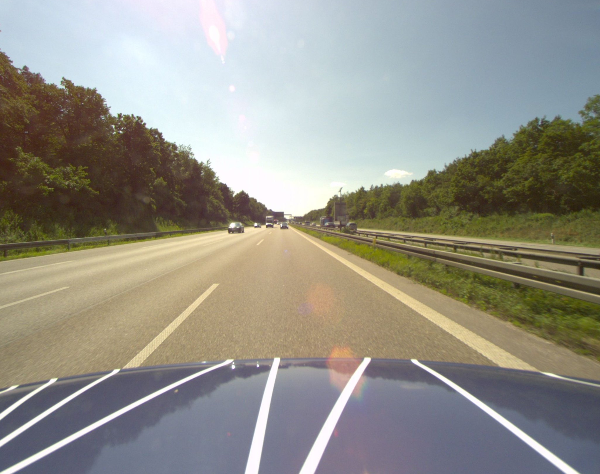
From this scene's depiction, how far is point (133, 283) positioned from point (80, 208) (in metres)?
25.4

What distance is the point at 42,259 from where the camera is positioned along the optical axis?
41.8 ft

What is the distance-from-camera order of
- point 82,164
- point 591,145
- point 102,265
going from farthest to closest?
point 591,145 > point 82,164 > point 102,265

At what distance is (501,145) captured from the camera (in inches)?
1801

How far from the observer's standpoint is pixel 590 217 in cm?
2771

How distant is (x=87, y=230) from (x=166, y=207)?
2719 cm

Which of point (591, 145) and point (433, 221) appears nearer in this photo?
point (591, 145)

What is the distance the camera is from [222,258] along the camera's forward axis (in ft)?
40.1

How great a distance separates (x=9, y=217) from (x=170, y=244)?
34.8ft

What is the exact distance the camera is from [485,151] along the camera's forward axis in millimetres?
44954

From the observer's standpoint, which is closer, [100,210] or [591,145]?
[100,210]

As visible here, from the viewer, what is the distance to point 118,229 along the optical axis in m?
26.8

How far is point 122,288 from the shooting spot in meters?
6.75

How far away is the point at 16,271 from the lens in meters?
9.26

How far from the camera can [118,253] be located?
50.0ft

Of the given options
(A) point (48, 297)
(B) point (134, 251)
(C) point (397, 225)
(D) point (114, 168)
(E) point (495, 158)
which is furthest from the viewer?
(C) point (397, 225)

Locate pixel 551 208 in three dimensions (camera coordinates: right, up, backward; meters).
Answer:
(29.84, 3.52, -34.90)

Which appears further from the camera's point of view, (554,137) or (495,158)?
(495,158)

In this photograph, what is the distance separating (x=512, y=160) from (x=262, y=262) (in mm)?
47067

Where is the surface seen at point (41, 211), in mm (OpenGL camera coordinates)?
(-21330, 2070, -20027)

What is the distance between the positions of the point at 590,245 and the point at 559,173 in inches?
502

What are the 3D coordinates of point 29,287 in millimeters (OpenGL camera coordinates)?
(-7619, -1427, -6892)

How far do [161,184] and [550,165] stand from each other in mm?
53968
